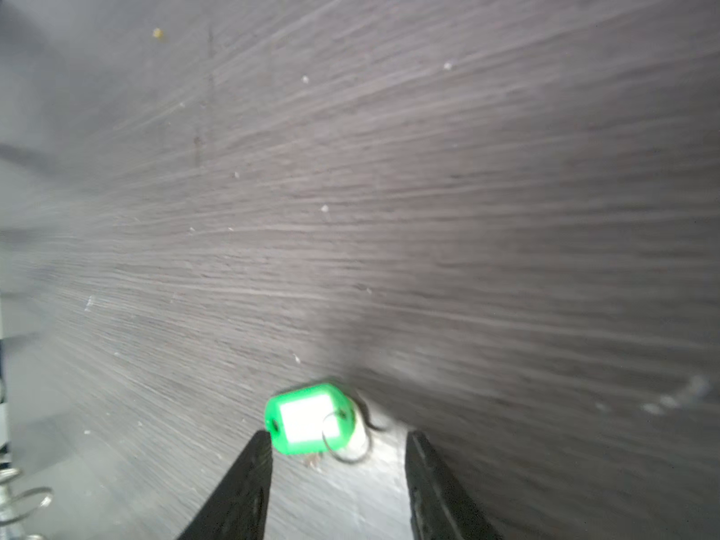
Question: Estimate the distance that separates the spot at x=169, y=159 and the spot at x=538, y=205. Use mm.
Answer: It's about 182 millimeters.

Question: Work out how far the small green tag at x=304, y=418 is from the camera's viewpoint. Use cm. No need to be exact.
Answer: Depth: 11 centimeters.

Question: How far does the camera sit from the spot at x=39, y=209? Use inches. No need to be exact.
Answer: Roughly 12 inches.

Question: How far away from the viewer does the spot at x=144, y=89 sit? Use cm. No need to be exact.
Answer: 18 centimeters.

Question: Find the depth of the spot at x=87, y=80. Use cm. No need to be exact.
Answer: That's 22 centimeters.

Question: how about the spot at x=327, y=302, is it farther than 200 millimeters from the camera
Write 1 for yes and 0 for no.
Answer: 0

